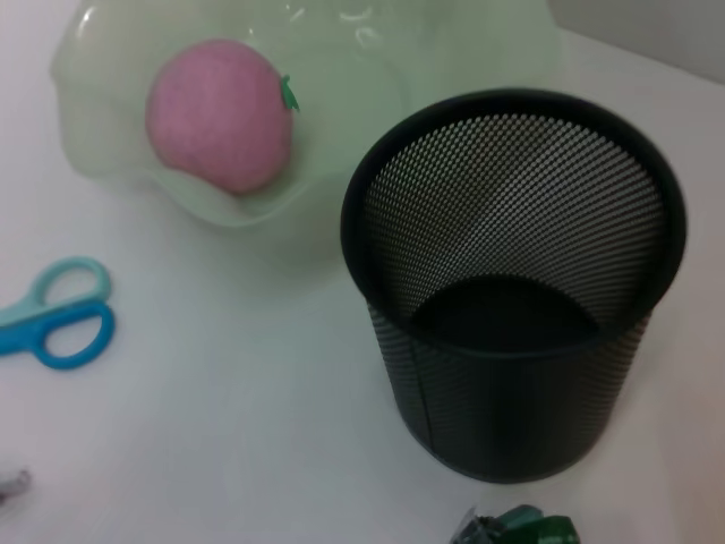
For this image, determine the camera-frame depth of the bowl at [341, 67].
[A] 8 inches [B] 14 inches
B
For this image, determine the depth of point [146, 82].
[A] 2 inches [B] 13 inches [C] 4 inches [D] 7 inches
B
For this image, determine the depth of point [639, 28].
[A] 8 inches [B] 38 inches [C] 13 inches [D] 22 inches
C
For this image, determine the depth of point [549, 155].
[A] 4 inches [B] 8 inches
B
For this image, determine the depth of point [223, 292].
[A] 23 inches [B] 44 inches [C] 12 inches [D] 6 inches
C
